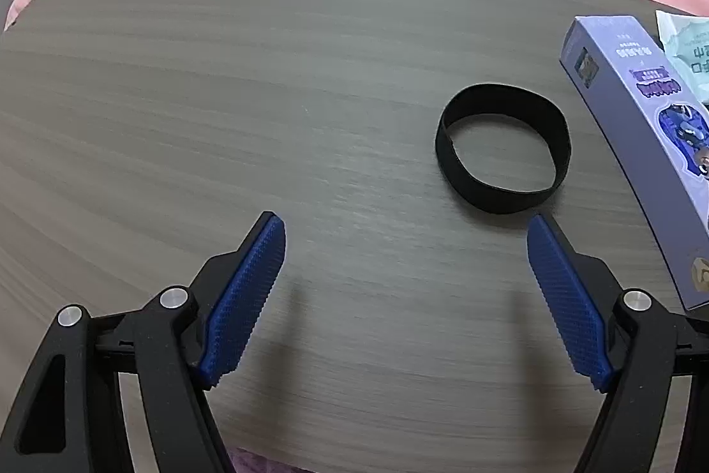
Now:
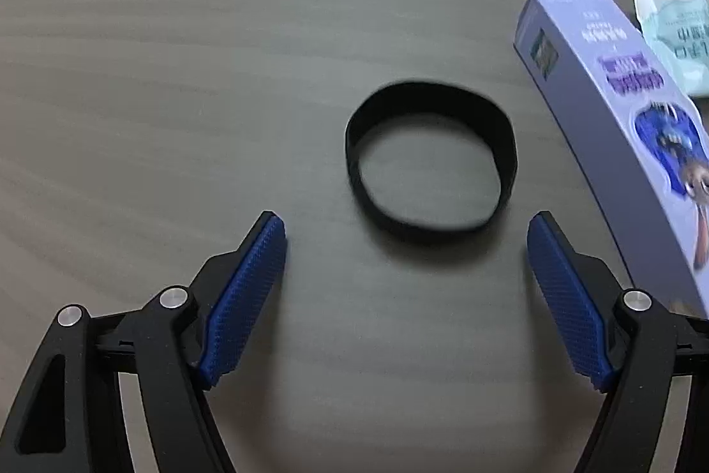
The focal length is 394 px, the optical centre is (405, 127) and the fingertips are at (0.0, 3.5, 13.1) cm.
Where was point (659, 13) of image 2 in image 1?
[678, 35]
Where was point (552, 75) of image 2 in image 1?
[593, 84]
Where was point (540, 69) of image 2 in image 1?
[583, 80]
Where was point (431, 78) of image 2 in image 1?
[493, 82]
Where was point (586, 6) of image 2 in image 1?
[619, 29]
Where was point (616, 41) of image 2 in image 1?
[643, 56]
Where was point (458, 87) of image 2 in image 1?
[519, 88]
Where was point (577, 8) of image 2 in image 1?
[612, 31]
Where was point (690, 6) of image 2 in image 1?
[705, 28]
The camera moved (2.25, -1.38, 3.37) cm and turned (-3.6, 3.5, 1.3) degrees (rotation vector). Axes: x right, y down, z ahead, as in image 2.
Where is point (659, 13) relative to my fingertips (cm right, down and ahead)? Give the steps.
Same point in image 1: (678, 35)
Lens distortion: too large to triangulate
Depth by eye ≈ 17.8 cm
Right of the camera ≈ 14.0 cm
Down from the camera ≈ -6.3 cm
From the fingertips = (right, down, depth) - fingertips = (14.0, -6.3, 17.8) - (0.0, 3.5, 13.1) = (14.0, -9.8, 4.7) cm
Is that point where the fingertips would close? no
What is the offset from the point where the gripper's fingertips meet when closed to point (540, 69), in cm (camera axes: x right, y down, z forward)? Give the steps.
Same point in image 1: (583, 80)
Lens distortion: too large to triangulate
Depth by eye ≈ 15.7 cm
Right of the camera ≈ 5.7 cm
Down from the camera ≈ -2.4 cm
From the fingertips = (right, down, depth) - fingertips = (5.7, -2.4, 15.7) - (0.0, 3.5, 13.1) = (5.7, -5.9, 2.6) cm
Is that point where the fingertips would close? no
